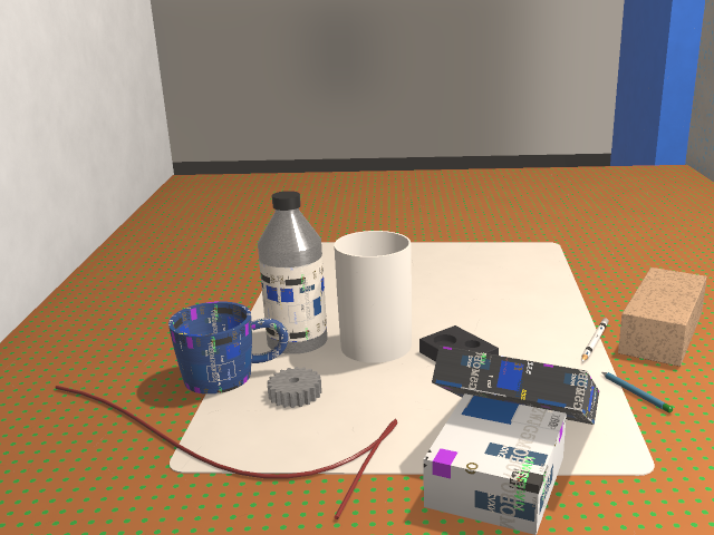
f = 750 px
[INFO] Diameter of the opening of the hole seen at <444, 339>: 1.0 in
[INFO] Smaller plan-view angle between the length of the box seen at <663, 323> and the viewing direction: 33 deg
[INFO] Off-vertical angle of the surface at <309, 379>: 89 deg
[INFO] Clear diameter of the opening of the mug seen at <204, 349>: 2.9 in
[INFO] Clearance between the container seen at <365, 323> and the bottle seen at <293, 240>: 0.7 in
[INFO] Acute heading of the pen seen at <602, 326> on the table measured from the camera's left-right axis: 60 deg
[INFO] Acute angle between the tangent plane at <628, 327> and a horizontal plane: 90 deg
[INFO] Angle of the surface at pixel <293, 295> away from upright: 0 deg
